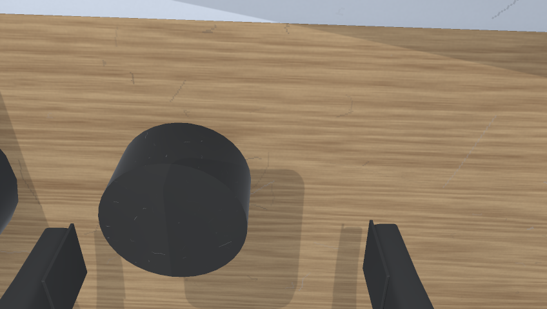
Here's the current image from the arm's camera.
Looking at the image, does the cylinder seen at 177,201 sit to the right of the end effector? No
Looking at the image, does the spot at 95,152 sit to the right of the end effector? No
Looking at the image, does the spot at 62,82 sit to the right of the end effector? No
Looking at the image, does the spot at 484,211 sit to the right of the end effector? Yes
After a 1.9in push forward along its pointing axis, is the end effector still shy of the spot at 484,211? No
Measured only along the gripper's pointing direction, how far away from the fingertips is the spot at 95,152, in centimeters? 3.0cm
